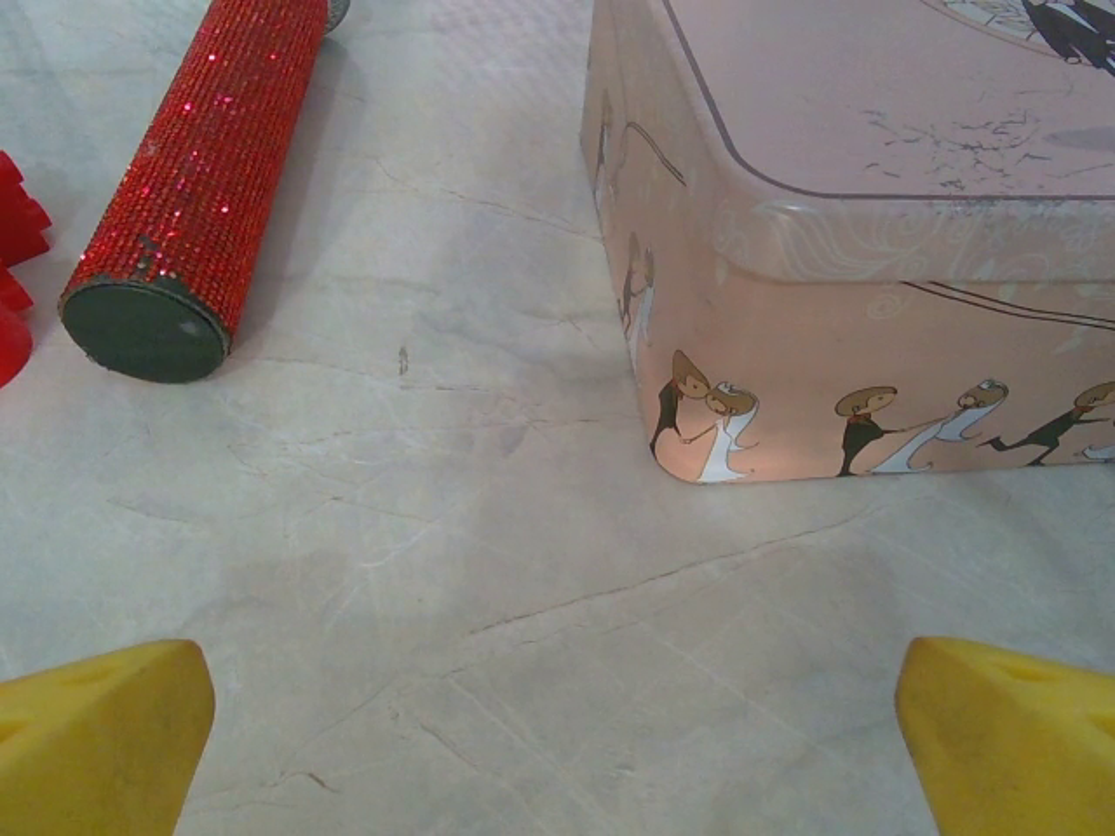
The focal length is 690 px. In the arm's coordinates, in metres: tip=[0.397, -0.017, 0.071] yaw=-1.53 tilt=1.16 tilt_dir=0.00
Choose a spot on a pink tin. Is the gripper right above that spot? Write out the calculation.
Pink tin: at (852, 262)
Going straight down, the gripper lands at: (532, 772)
Gap right in the image ≈ 0.051 m
Gap up in the image ≈ 0.062 m
Image right, in the arm's axes = (cos(yaw), sin(yaw)) = (cos(-1.53), sin(-1.53)) = (0.041, -0.999)
Image up, in the arm's axes = (-sin(yaw), cos(yaw)) = (0.999, 0.041)
Move = gap right × image right + gap up × image up = 0.051 × (0.041, -0.999) + 0.062 × (0.999, 0.041) = (0.064, -0.048) m
New position = tip + move = (0.397, -0.017) + (0.064, -0.048) = (0.461, -0.065) m
Distance to move = √(0.064² + (-0.048)²) = 0.080 m
Lined up (within 0.02 m)? 0.080 ≥ 0.02, so no
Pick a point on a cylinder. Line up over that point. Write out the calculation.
Cylinder: at (199, 166)
Going straight down, the gripper lands at: (532, 772)
Gap right in the image ≈ -0.094 m
Gap up in the image ≈ 0.141 m
Image right, in the arm's axes = (cos(yaw), sin(yaw)) = (cos(-1.53), sin(-1.53)) = (0.041, -0.999)
Image up, in the arm's axes = (-sin(yaw), cos(yaw)) = (0.999, 0.041)
Move = gap right × image right + gap up × image up = -0.094 × (0.041, -0.999) + 0.141 × (0.999, 0.041) = (0.137, 0.100) m
New position = tip + move = (0.397, -0.017) + (0.137, 0.100) = (0.534, 0.083) m
Distance to move = √(0.137² + 0.100²) = 0.170 m
Lined up before the move (within 0.02 m)? 0.170 ≥ 0.02, so no
